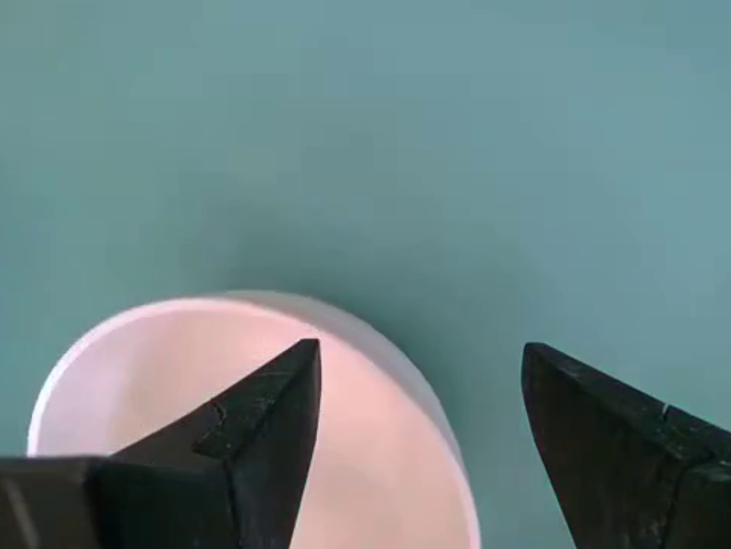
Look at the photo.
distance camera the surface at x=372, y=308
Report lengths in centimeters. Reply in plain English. The depth is 22.6 centimeters.
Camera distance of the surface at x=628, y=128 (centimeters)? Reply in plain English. Its depth is about 19.4 centimeters.
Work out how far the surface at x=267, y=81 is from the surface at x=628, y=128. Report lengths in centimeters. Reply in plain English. Just about 15.3 centimeters.
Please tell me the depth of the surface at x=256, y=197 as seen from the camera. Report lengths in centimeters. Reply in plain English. The depth is 22.5 centimeters.
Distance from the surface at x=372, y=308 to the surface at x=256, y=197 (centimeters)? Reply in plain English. Around 7.4 centimeters, point to point.
